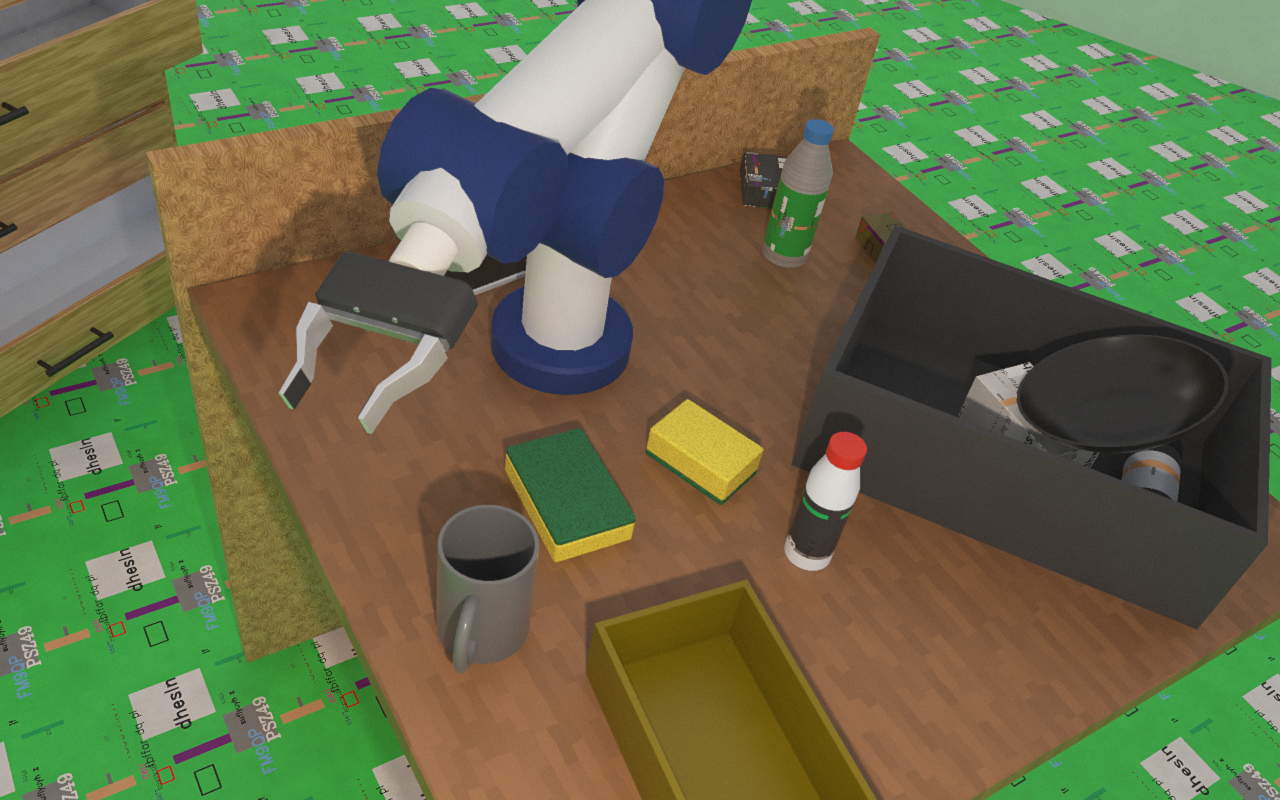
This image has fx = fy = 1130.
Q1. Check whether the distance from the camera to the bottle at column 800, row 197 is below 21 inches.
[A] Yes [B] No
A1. B

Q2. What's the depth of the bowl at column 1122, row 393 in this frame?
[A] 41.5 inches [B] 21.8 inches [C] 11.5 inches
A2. A

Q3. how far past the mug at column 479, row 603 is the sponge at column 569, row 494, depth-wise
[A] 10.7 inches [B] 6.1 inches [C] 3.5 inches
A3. B

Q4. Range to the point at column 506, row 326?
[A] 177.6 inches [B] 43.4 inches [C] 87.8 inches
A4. B

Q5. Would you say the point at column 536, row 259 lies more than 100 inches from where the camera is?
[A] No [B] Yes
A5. A

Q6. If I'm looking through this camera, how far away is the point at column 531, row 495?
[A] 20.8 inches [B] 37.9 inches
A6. B

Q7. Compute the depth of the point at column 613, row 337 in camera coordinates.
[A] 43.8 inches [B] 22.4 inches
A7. A

